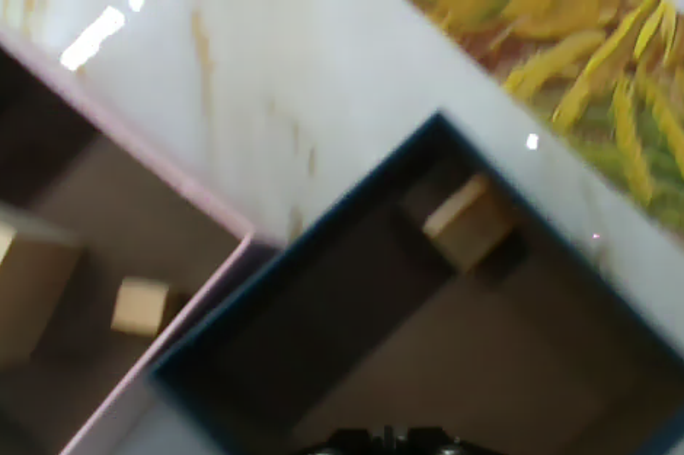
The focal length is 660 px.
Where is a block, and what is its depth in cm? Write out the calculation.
Pixel: (469, 226)
Edges: (440, 251), (499, 199)
Size in pixels = sqrt((499 - 440)^2 + (251 - 199)^2) = 79 px
Physical size: about 3.2 cm
Depth = focal length * physical size / size in pixels = 660 * 3.2 / 79 = 26.7 cm
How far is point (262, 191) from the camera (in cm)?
30.3
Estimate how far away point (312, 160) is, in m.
0.304
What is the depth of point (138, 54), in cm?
30.5
